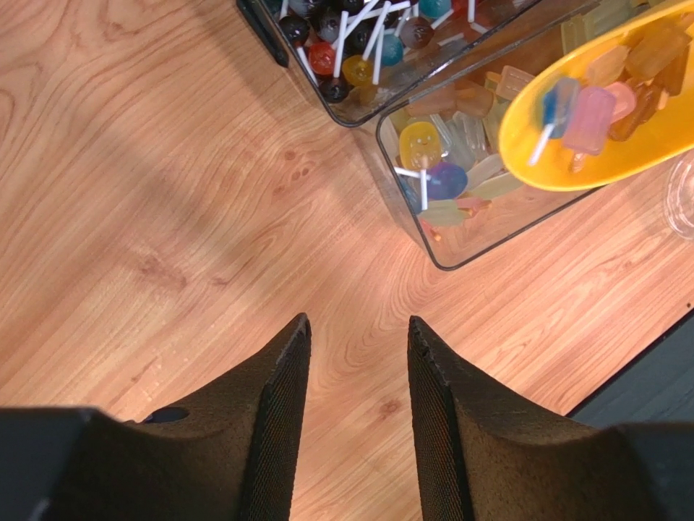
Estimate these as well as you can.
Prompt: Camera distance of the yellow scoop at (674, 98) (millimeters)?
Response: The camera is 202 mm from the yellow scoop at (674, 98).

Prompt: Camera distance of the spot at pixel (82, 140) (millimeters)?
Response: The camera is 221 mm from the spot at pixel (82, 140).

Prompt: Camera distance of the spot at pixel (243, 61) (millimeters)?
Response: The camera is 222 mm from the spot at pixel (243, 61).

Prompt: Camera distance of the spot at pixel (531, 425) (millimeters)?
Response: The camera is 67 mm from the spot at pixel (531, 425).

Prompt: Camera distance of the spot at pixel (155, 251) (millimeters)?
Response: The camera is 246 mm from the spot at pixel (155, 251).

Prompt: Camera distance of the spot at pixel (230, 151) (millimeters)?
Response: The camera is 235 mm from the spot at pixel (230, 151).

